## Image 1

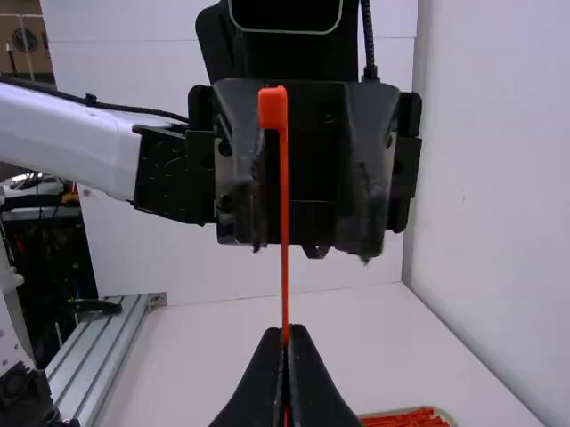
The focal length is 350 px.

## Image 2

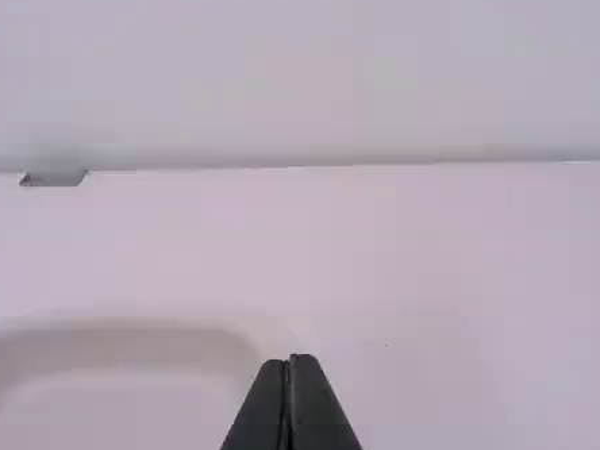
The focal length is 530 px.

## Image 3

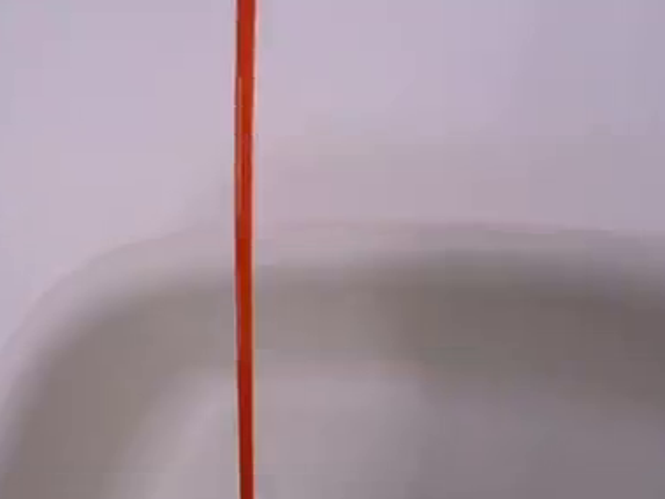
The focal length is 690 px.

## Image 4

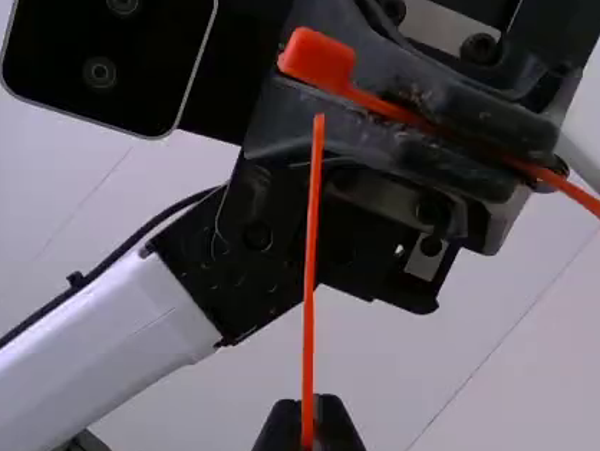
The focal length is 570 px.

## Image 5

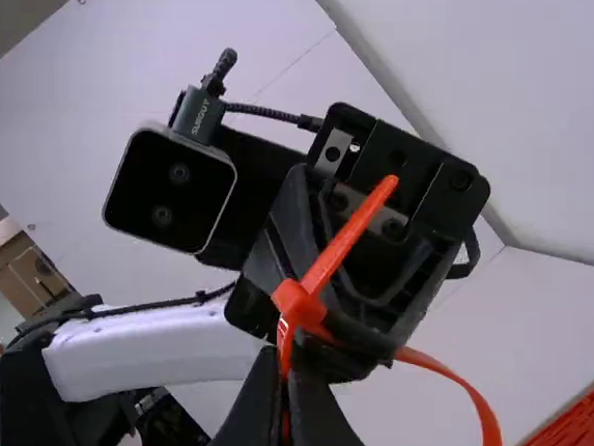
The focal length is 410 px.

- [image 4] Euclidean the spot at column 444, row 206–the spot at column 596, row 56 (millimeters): 624
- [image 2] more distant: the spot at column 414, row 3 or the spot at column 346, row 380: spot at column 414, row 3
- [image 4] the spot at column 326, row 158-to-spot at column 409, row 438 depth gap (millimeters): 747
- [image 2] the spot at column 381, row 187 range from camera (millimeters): 541
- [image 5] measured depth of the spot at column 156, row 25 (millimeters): 811
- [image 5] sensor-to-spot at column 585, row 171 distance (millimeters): 579
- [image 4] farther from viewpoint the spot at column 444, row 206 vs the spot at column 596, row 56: spot at column 596, row 56
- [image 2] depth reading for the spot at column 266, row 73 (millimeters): 544
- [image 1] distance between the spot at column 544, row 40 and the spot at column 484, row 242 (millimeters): 335
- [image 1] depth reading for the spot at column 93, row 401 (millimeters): 535
